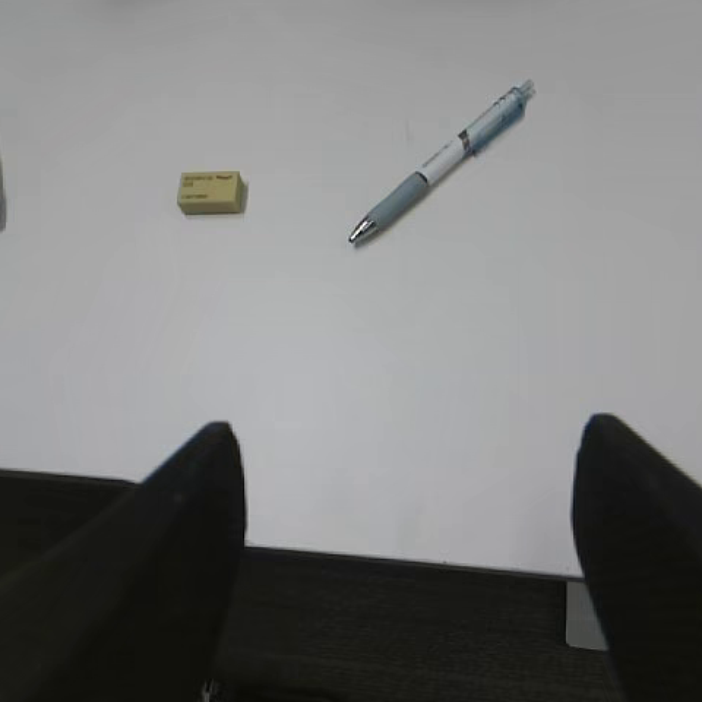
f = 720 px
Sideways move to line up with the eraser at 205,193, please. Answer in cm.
10.5 centimetres to the left.
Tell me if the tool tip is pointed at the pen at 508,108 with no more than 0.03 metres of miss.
No.
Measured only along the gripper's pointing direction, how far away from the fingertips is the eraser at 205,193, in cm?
28.4 centimetres.
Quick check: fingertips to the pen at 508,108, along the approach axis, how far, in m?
0.317 metres.
